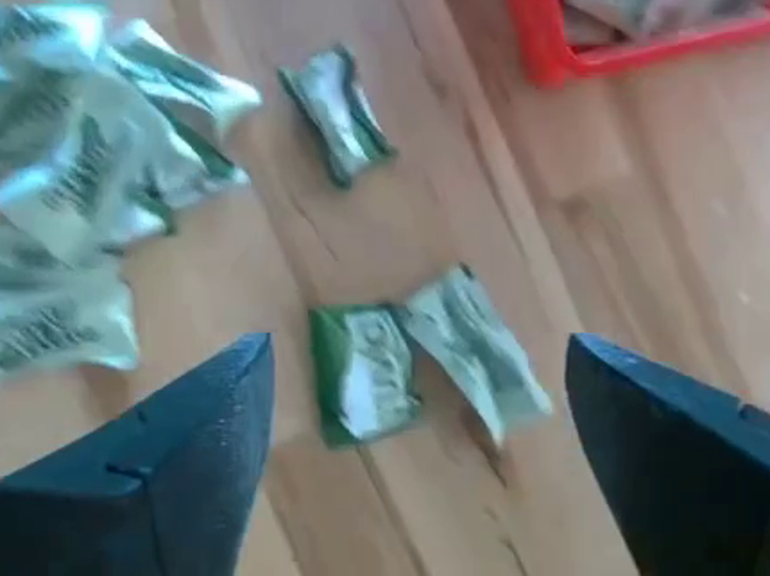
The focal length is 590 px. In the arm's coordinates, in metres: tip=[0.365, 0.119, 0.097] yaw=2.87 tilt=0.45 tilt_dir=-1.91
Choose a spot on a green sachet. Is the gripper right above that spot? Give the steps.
Green sachet: pixel (360, 353)
Spot straight below the gripper: (392, 333)
Error right in the picture ≈ -0.011 m
Error up in the picture ≈ -0.007 m
Picture right, in the arm's axes = (cos(yaw), sin(yaw)) = (cos(2.87), sin(2.87)) = (-0.963, 0.268)
Picture up, in the arm's axes = (-sin(yaw), cos(yaw)) = (-0.268, -0.963)
Move = error right × picture right + error up × picture up = -0.011 × (-0.963, 0.268) + (-0.007) × (-0.268, -0.963) = (0.012, 0.004) m
Target = tip + move = (0.365, 0.119) + (0.012, 0.004) = (0.377, 0.123) m
Distance to move = √(0.012² + 0.004²) = 0.013 m
Lined up (within 0.02 m)? 0.013 < 0.02, so yes
